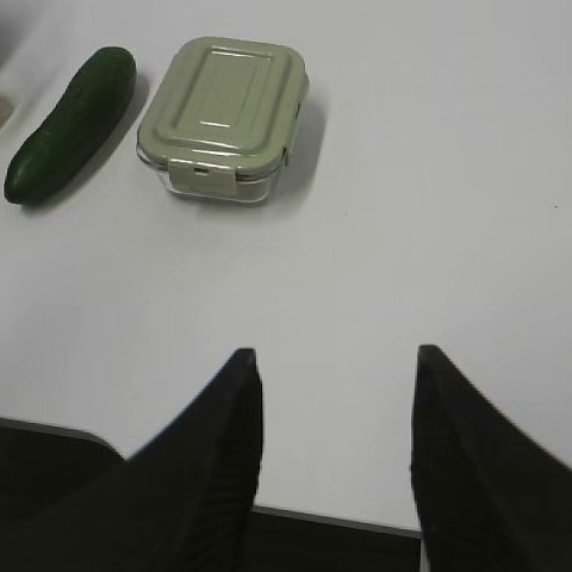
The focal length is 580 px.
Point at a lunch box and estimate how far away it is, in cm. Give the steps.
Position in the image: (224, 116)
Edge pixels: (152, 100), (294, 135)
Apparent span = √((294 - 152)² + (135 - 100)²) = 146 px
Physical span ≈ 10.6 cm
Distance from the camera = focal length · physical span / apparent span = 580 · 10.6 / 146 = 42.1 cm
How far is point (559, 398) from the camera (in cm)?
36.2
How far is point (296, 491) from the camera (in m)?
0.33
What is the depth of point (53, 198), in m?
0.44
